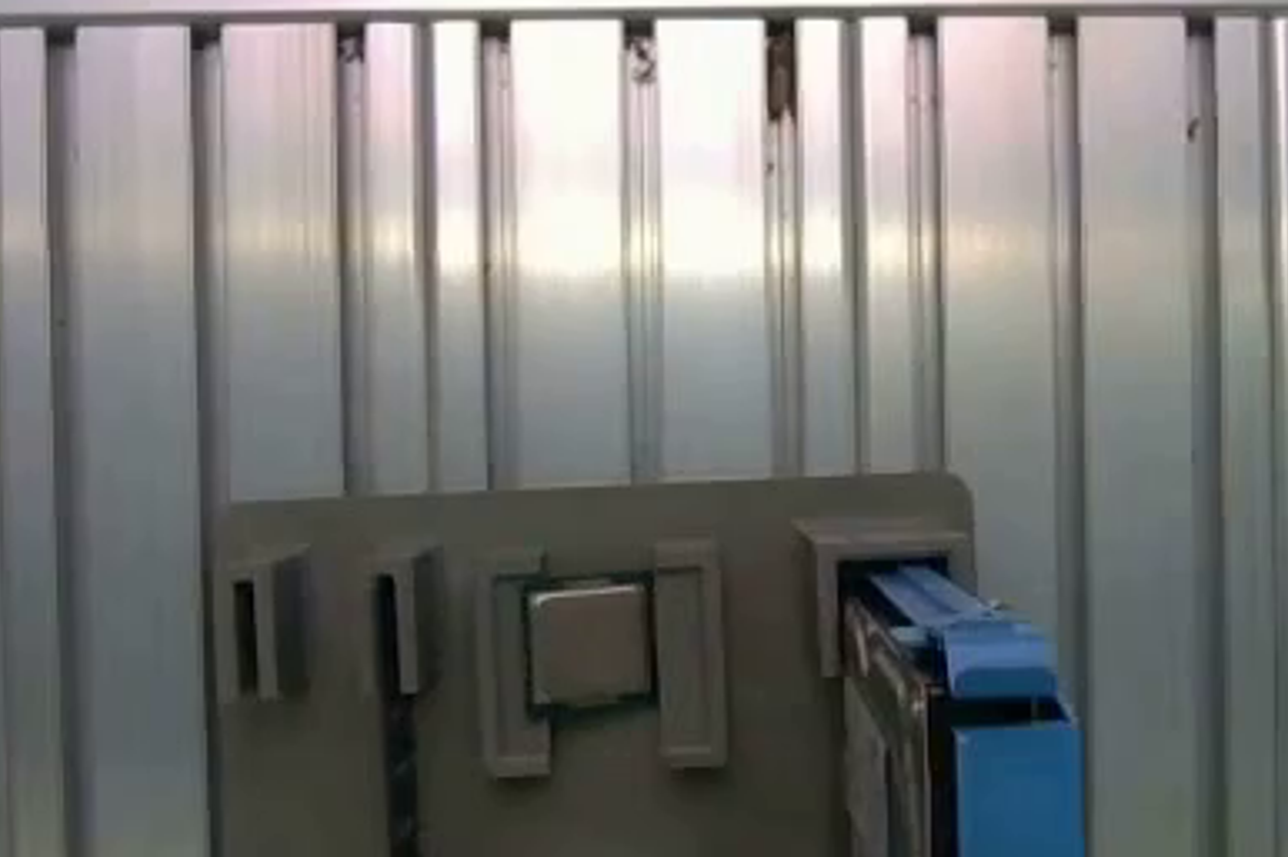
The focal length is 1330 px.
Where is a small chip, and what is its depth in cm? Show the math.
Position in the image: (592, 648)
Edges: (588, 581), (588, 705)
Span in the image = 705 - 581 = 124 px
True span ~ 3.3 cm
Distance from the camera = focal length * true span / span in the image = 1330 * 3.3 / 124 = 35.4 cm
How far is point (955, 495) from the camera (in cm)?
36.8
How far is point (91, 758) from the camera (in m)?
0.367
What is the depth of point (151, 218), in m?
0.366
